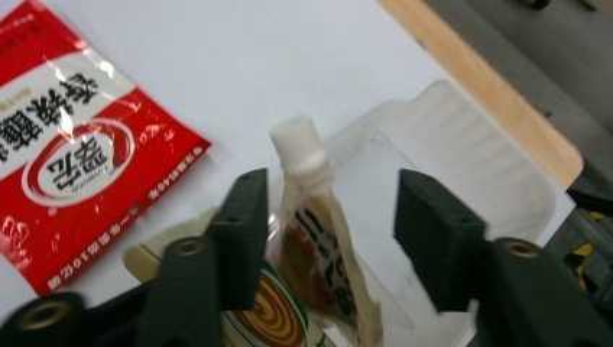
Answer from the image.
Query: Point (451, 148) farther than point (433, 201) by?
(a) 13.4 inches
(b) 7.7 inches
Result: (b)
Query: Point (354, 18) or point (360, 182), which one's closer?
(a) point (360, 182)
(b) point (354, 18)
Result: (a)
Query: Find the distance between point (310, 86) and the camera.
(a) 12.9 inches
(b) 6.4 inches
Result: (a)
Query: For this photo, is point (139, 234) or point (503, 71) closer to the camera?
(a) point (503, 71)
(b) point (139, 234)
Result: (b)
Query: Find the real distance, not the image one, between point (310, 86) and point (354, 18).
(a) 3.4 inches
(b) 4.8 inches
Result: (b)
